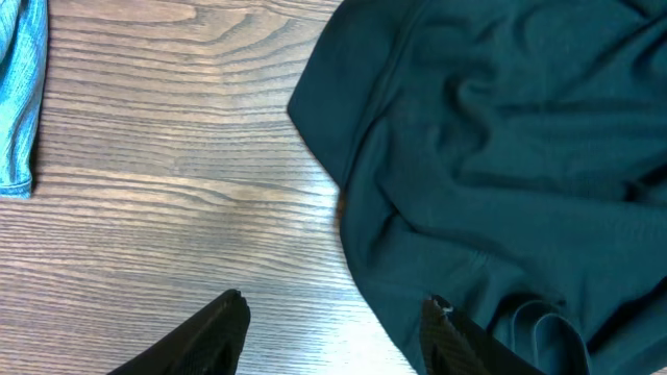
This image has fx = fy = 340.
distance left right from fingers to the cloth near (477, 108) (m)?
It comes to 0.107 m to the right.
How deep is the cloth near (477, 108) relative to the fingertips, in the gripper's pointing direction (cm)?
I'd say 18.1 cm.
